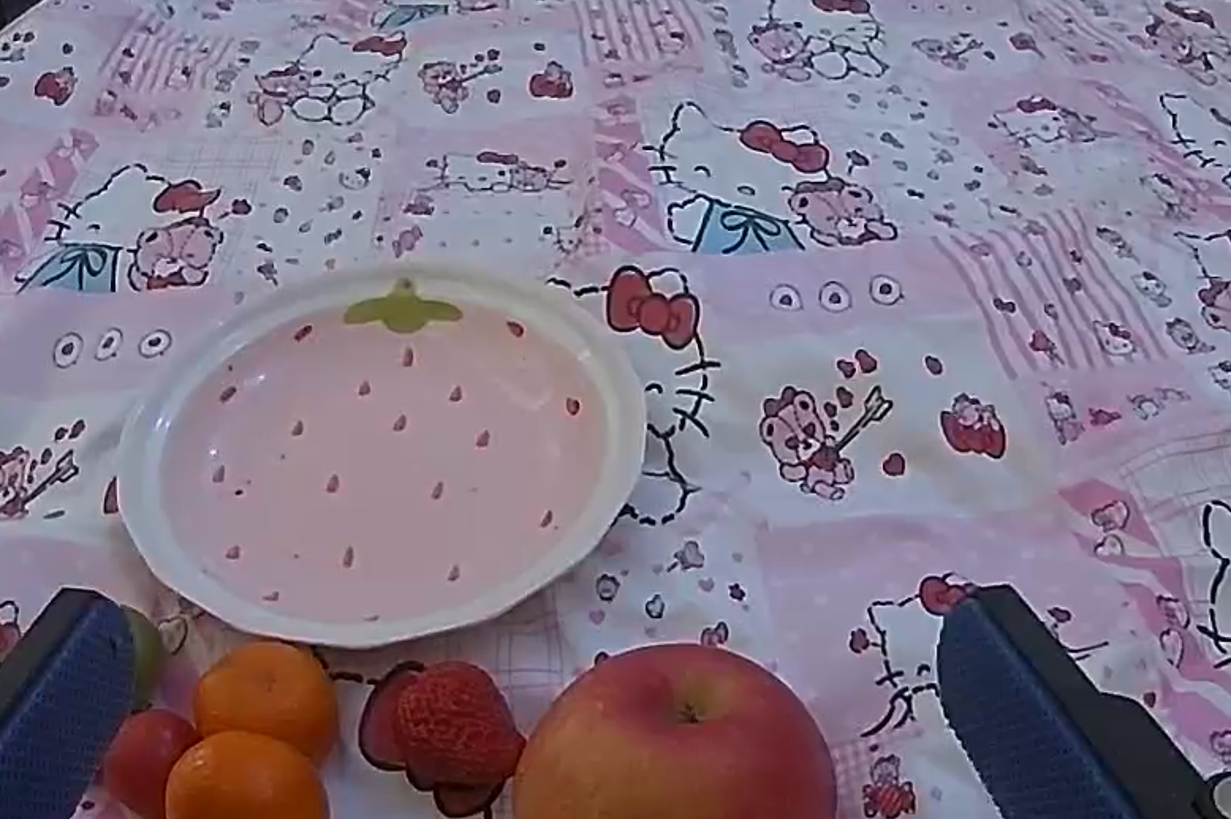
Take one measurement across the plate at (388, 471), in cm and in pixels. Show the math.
Physical size ≈ 20.0 cm
Opposite edges: (120, 515), (644, 393)
Size in pixels = √((644 - 120)² + (515 - 393)²) = 538 px
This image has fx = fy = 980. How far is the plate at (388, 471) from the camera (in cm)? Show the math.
Distance = focal length × physical size / size in pixels = 980 × 20.0 / 538 = 36.4 cm
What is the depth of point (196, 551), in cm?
33.1
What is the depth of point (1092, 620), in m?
0.262
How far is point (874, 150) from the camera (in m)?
0.497
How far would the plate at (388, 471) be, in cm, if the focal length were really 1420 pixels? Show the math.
Distance = focal length × physical size / size in pixels = 1420 × 20.0 / 538 = 52.8 cm
